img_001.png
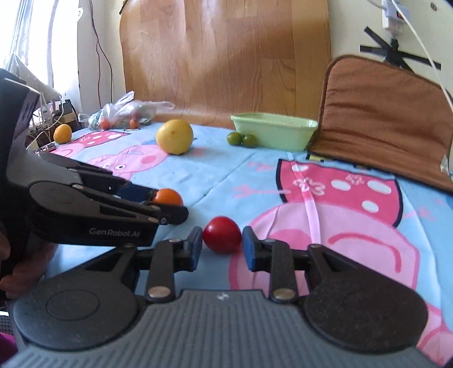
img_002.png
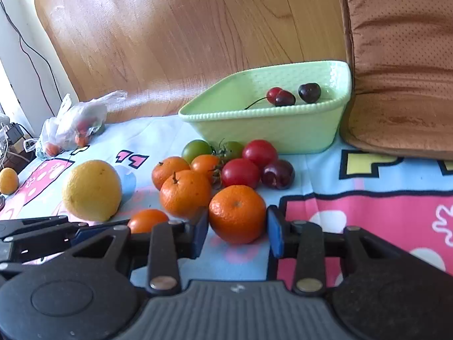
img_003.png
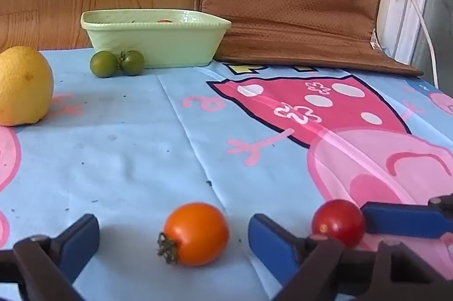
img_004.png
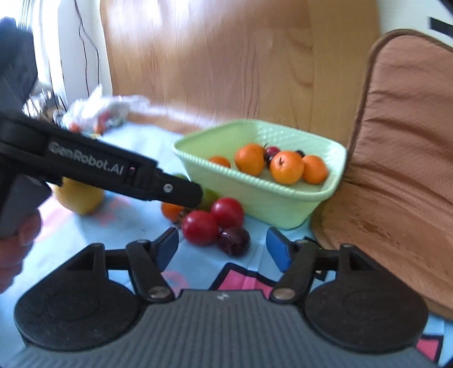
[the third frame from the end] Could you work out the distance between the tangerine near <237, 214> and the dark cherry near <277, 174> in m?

0.064

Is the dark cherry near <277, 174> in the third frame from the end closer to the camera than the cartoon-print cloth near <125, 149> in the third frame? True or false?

true

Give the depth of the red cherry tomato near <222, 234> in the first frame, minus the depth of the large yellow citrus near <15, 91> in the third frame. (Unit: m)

-0.058

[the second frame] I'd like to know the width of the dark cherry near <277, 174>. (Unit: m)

0.025

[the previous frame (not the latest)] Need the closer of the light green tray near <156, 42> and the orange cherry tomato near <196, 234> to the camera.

orange cherry tomato

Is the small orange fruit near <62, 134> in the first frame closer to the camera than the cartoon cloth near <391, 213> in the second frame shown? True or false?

false

